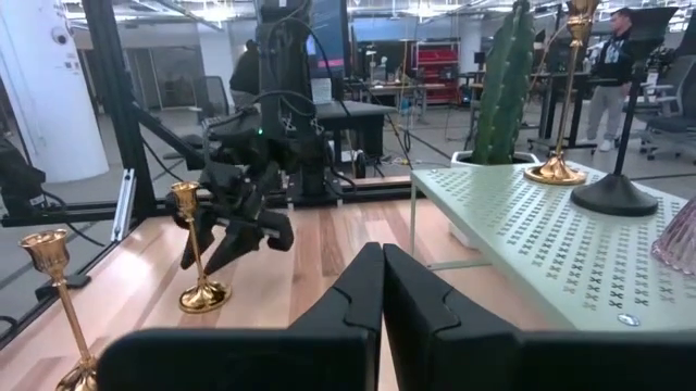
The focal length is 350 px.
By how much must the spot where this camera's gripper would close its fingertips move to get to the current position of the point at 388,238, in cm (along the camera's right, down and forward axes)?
(5.9, 5.0, 50.9)

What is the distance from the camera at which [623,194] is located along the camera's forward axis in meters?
0.322

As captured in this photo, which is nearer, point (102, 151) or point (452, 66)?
point (102, 151)

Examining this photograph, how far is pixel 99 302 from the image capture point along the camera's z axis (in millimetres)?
467

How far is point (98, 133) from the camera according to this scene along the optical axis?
345.1cm

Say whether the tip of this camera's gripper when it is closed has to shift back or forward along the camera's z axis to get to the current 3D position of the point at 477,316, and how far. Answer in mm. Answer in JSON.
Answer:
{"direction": "back", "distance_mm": 47}

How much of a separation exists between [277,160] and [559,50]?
173.08 inches

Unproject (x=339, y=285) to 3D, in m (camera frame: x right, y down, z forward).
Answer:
(-0.002, 0.018, 0.076)

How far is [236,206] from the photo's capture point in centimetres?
47.4

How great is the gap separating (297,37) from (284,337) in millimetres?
595

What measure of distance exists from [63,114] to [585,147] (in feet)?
17.762

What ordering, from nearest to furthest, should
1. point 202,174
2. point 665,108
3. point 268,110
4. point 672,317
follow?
point 672,317 → point 202,174 → point 268,110 → point 665,108

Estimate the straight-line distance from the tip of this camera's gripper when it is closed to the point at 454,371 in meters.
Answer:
0.059

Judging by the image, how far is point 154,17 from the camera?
3.891 m

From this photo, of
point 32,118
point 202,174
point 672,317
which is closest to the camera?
point 672,317

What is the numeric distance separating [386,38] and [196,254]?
4.563 meters

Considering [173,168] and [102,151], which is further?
[102,151]

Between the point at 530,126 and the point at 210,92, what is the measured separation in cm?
403.9

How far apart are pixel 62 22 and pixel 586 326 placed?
4.314 meters

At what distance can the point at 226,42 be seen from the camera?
13.376ft

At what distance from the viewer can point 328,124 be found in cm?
123.0

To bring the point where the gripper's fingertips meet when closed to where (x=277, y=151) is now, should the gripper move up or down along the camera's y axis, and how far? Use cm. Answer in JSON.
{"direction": "up", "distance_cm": 9.2}

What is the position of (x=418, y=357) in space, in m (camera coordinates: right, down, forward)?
(0.013, 0.030, 0.067)

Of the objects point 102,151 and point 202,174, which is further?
point 102,151

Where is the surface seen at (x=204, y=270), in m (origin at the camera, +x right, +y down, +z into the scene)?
(-0.194, 0.097, 0.479)

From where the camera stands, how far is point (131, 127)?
0.685m

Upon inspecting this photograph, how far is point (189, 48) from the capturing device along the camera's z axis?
13.241ft
